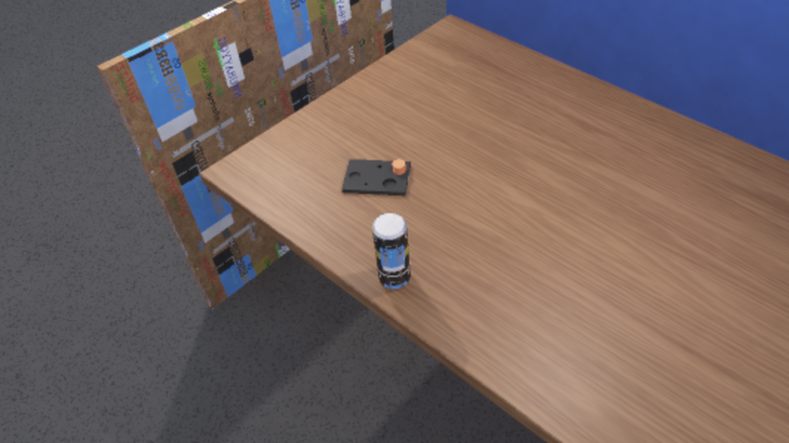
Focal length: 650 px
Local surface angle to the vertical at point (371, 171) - 90°
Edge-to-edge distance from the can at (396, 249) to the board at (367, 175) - 16 cm
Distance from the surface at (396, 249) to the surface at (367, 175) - 28 cm
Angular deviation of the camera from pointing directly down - 42°
